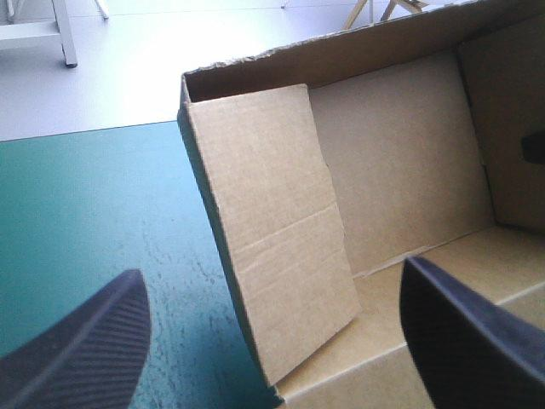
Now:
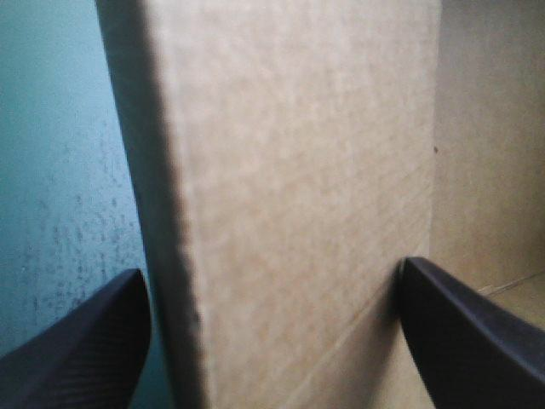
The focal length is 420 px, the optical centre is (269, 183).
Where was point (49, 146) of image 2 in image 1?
[111, 245]
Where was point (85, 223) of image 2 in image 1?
hidden
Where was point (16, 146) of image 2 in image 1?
[89, 250]
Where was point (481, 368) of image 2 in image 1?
on the gripper
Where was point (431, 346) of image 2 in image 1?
on the gripper
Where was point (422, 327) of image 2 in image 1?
on the gripper
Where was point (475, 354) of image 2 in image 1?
on the gripper
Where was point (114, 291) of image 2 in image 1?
on the gripper
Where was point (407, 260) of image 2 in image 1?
on the gripper
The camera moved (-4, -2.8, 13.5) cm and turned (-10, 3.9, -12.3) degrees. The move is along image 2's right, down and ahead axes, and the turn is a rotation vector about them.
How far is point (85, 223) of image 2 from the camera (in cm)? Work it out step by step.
Match in image 1: hidden, so can't triangulate
Depth ≈ 34.6 cm
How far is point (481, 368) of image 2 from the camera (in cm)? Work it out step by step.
Match in image 1: it moves with the camera, so can't triangulate
Depth ≈ 7.9 cm
